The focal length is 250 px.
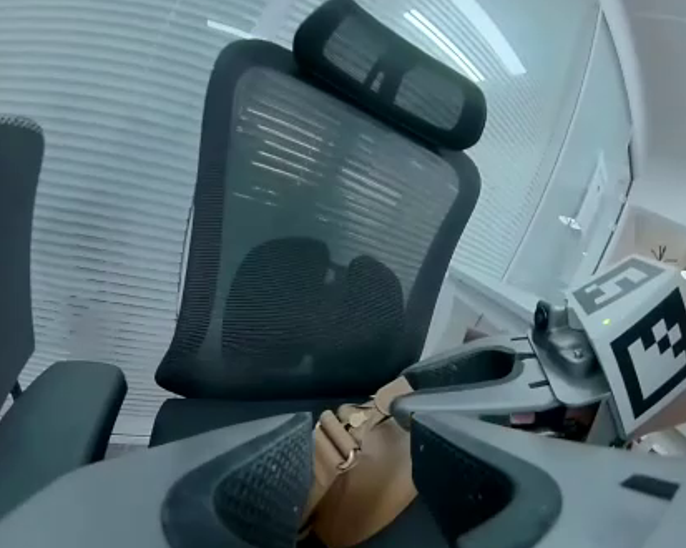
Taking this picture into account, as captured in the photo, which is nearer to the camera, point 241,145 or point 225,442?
point 225,442

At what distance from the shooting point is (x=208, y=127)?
0.292 meters

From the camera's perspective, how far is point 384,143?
408 millimetres

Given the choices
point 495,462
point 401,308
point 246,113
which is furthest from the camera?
point 401,308

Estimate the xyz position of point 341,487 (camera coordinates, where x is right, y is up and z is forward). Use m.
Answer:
(-0.005, -0.163, 0.155)

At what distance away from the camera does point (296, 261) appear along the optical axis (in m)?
0.367

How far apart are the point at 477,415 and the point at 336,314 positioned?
1.005ft

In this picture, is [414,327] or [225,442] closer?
[225,442]

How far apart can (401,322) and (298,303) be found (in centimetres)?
20.2

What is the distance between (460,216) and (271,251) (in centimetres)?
38.3

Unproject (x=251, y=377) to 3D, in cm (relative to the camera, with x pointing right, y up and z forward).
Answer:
(-15.4, -17.0, 38.9)

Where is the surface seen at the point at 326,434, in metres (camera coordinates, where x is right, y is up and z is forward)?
(-0.013, -0.112, 0.156)

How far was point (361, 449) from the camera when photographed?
153mm

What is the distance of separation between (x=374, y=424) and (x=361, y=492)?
0.079 metres

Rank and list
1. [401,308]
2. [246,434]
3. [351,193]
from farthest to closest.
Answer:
[401,308], [351,193], [246,434]

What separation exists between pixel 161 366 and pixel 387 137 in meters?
0.509

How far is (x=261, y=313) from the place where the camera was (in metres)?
0.357

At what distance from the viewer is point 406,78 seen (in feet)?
1.248

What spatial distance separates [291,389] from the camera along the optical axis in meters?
0.436

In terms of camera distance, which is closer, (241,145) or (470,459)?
(470,459)

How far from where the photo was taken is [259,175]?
335 millimetres

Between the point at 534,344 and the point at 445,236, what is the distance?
36.5 centimetres

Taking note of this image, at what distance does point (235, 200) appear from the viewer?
0.324 meters
